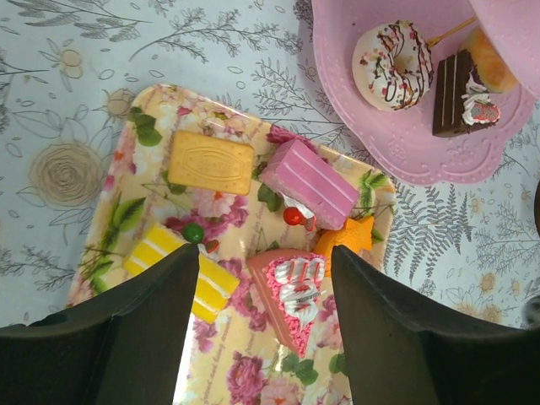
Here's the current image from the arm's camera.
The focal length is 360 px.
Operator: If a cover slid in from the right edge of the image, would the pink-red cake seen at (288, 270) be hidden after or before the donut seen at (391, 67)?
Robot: after
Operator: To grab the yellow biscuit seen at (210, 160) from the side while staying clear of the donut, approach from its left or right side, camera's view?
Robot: left
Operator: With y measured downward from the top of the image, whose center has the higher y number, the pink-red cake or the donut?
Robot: the pink-red cake
